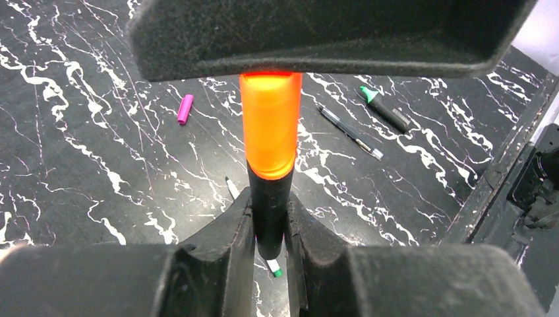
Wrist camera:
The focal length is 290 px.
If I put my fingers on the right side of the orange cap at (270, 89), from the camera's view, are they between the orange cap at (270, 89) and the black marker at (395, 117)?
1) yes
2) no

1

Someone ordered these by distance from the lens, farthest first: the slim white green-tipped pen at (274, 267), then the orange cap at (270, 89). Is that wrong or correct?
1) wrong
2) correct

2

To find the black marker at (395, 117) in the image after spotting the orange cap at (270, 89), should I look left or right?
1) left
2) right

2

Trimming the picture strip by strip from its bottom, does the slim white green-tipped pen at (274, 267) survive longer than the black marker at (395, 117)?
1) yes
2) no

2

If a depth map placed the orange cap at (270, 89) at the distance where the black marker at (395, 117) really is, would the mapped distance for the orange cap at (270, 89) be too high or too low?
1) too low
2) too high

2

